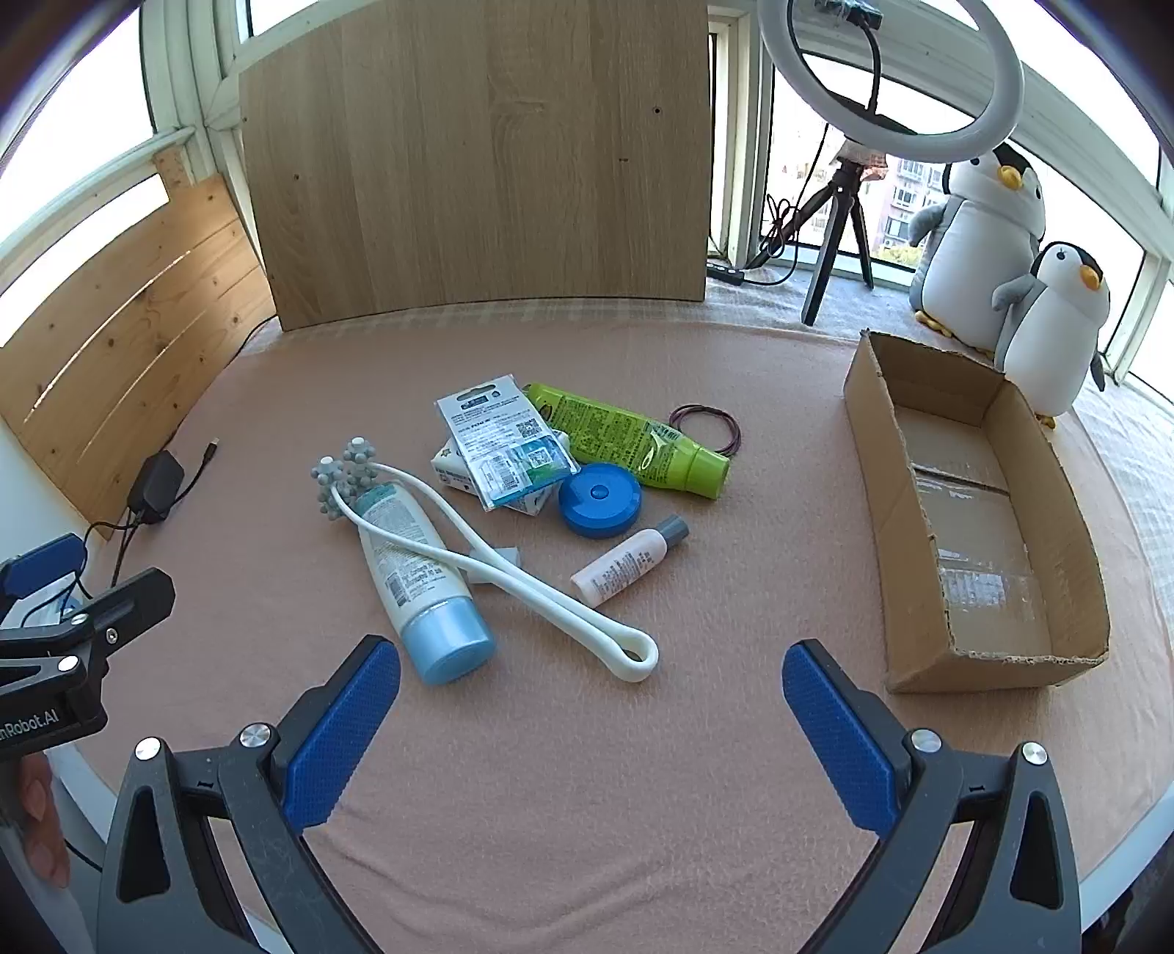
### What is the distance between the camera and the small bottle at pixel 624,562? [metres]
The range from the camera to the small bottle at pixel 624,562 is 0.235 m.

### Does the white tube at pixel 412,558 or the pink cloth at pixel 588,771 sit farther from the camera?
Of the white tube at pixel 412,558 and the pink cloth at pixel 588,771, the one sitting further away is the white tube.

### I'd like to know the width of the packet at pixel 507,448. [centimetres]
The packet at pixel 507,448 measures 5.6 cm across.

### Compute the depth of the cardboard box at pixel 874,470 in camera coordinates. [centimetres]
The distance between the lens and the cardboard box at pixel 874,470 is 25.8 cm.

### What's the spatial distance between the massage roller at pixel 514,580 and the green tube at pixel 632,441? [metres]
Taking depth into account, the massage roller at pixel 514,580 and the green tube at pixel 632,441 are 0.121 m apart.

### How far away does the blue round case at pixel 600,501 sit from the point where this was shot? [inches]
The blue round case at pixel 600,501 appears at a camera distance of 10.4 in.

